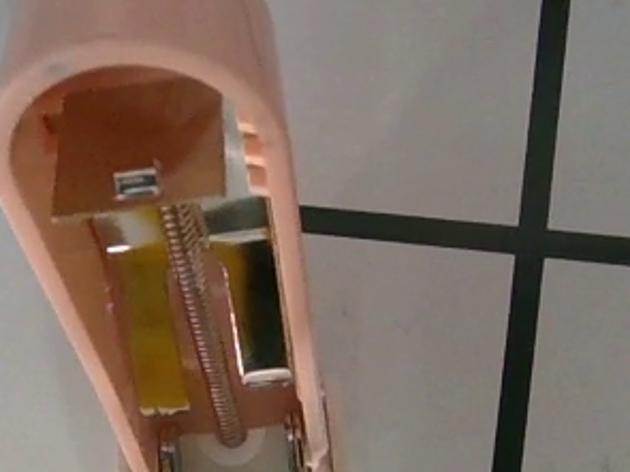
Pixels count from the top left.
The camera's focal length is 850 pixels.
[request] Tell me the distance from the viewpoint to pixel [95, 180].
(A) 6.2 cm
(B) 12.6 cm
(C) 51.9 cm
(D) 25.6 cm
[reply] (A) 6.2 cm
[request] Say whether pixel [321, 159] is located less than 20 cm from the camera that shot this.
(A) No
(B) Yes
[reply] (B) Yes
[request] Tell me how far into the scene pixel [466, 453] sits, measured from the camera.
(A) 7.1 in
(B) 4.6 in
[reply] (B) 4.6 in
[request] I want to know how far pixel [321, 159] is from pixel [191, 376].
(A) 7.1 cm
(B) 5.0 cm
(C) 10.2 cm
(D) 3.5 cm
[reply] (B) 5.0 cm
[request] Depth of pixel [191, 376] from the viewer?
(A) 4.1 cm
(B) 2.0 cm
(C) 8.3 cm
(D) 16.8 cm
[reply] (C) 8.3 cm
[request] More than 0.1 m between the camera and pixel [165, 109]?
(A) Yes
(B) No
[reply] (B) No
